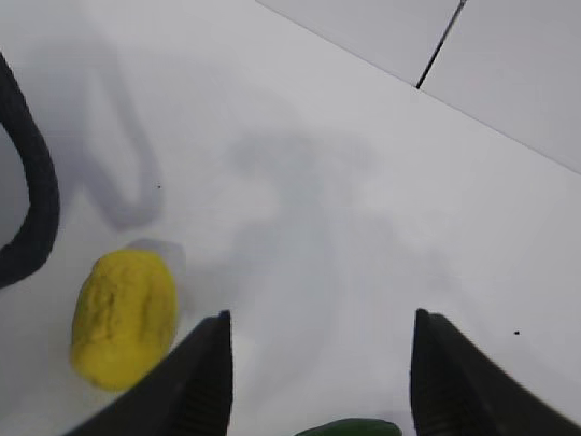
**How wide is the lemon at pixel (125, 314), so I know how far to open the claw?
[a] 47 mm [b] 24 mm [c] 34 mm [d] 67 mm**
a

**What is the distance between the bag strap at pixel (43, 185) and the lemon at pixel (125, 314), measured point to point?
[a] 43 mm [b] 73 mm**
b

